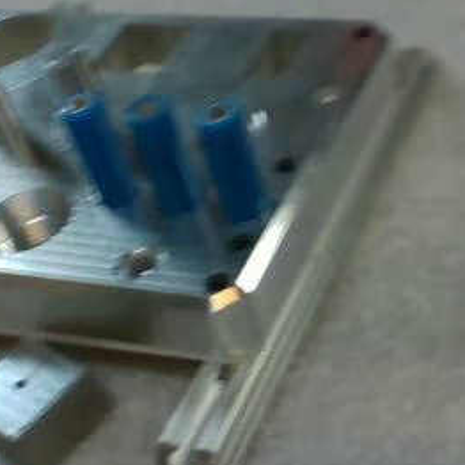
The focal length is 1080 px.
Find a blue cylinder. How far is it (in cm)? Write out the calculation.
Pixel: (86, 119)
Opposite edges: (75, 95), (130, 206)
Span in pixels = sqrt((130 - 75)^2 + (206 - 95)^2) = 124 px
Real span ≈ 5.0 cm
Distance = focal length * real span / span in pixels = 1080 * 5.0 / 124 = 43.5 cm
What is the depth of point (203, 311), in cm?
40.8
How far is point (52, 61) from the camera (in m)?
0.459
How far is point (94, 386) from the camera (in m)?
0.438
